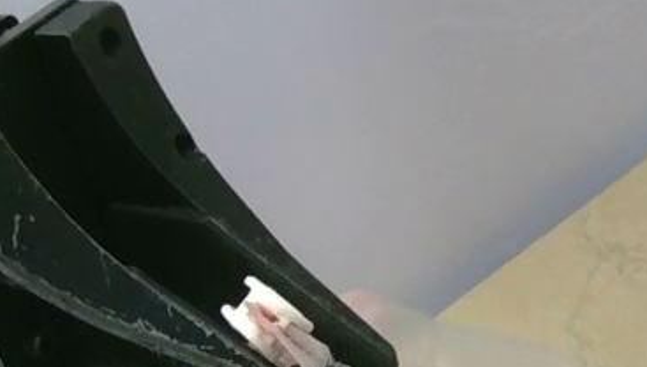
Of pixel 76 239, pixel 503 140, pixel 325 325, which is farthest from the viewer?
pixel 503 140

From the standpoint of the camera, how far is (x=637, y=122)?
653 mm

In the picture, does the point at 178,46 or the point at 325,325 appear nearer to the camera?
the point at 325,325

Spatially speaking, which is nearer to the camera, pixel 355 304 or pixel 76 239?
pixel 76 239

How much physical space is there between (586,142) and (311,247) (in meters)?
0.254

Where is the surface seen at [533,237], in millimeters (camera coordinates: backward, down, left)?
(-685, 49, -189)

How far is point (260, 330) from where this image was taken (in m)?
0.179

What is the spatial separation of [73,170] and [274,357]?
68 millimetres

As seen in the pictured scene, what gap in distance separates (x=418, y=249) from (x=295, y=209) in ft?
0.386

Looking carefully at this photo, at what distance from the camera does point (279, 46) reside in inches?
23.60

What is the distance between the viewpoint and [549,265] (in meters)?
0.626

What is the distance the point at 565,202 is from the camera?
67.4cm

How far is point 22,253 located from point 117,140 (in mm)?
39

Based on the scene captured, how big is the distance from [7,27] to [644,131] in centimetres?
58.8

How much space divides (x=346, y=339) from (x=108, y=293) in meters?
0.060

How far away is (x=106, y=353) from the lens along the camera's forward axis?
182 mm

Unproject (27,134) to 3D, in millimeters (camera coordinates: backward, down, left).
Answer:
(-179, -11, 69)

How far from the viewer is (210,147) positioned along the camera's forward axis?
62.5 cm

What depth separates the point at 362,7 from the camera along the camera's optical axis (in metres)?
0.595

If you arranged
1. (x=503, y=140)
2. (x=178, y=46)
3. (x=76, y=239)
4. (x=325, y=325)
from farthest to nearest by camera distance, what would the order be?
(x=503, y=140)
(x=178, y=46)
(x=325, y=325)
(x=76, y=239)

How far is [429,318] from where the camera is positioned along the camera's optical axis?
26.75 inches

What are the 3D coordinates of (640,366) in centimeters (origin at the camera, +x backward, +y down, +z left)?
(-49.4, 11.9, -20.7)

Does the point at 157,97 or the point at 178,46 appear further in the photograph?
the point at 178,46
